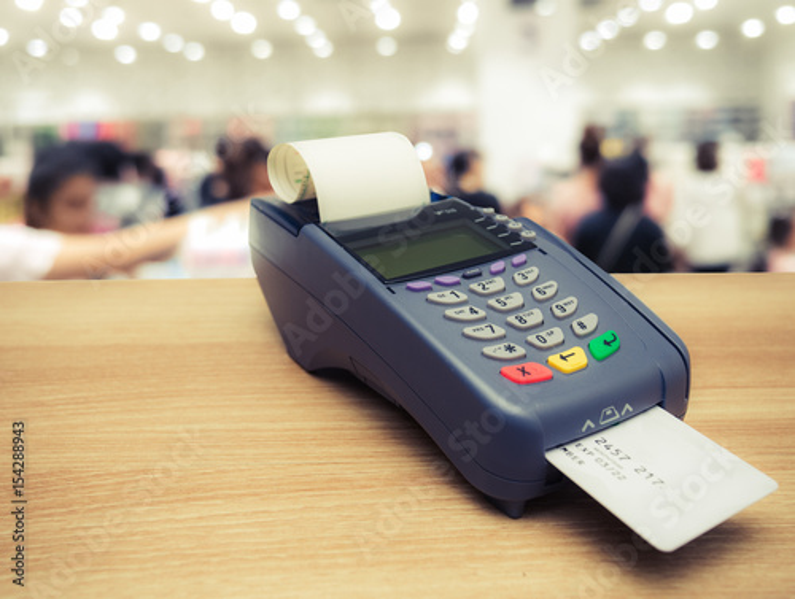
distance from camera to the payment terminal keypad	359 millimetres.
farthest of the white credit card and the terminal display screen	The terminal display screen.
the receipt paper roll located at (350,175) rearward offset from the credit card terminal located at (469,331)	63 millimetres.
dist the white credit card located at (662,477) to the credit card terminal located at (469,331)	73 millimetres.
the spot at pixel (771,375) camera distance	412 millimetres.
